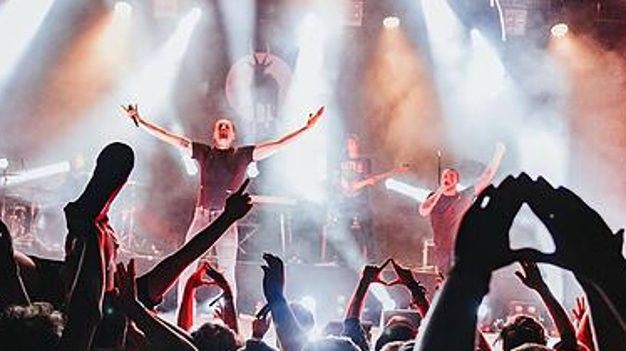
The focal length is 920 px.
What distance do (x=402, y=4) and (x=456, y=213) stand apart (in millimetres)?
5428

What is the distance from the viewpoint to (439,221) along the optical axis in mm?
13332

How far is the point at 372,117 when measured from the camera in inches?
695

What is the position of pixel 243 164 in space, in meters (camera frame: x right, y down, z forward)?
(-0.82, -0.12, 10.83)

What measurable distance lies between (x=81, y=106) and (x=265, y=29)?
3.68 meters

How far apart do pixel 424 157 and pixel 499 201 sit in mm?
16266

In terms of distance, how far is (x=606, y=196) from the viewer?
16.6 meters

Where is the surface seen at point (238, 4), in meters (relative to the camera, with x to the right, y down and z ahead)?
(-1.36, -3.11, 16.97)

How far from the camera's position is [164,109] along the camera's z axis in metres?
17.4

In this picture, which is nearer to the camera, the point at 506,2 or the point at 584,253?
the point at 584,253

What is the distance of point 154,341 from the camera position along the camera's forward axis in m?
2.96

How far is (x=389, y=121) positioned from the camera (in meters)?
17.7

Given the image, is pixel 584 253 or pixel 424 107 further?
pixel 424 107

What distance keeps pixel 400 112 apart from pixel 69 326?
51.4 ft

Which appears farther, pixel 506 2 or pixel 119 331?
pixel 506 2

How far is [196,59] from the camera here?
57.0 feet

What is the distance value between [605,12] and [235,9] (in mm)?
6563

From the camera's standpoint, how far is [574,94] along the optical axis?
660 inches

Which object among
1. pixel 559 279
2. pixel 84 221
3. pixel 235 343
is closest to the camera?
pixel 84 221

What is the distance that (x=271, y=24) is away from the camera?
1717 centimetres

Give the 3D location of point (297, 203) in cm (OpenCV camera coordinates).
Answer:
(-25, 43, 1436)

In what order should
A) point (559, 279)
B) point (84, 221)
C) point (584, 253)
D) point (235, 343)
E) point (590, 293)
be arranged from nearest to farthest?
point (584, 253), point (590, 293), point (84, 221), point (235, 343), point (559, 279)

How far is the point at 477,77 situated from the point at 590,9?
7.45ft
